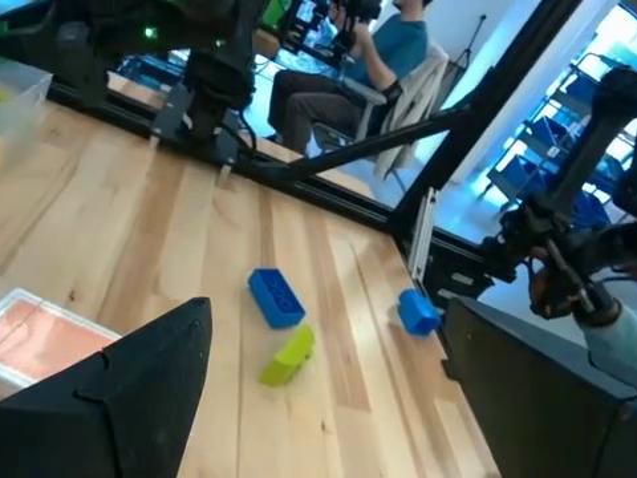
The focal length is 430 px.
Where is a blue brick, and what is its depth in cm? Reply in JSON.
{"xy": [275, 298], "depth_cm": 43.5}
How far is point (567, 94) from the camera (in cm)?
407.9
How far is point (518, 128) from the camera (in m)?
4.274
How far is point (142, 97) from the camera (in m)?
0.696
